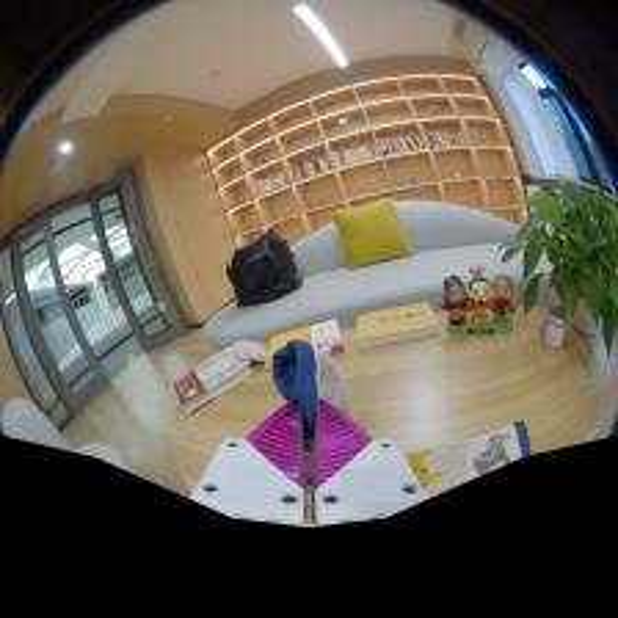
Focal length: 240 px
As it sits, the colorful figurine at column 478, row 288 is 5.1 inches tall.
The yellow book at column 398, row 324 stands 1.2 inches high.
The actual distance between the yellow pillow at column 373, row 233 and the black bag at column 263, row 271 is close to 26.4 inches.
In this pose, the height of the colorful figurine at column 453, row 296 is 4.7 inches.
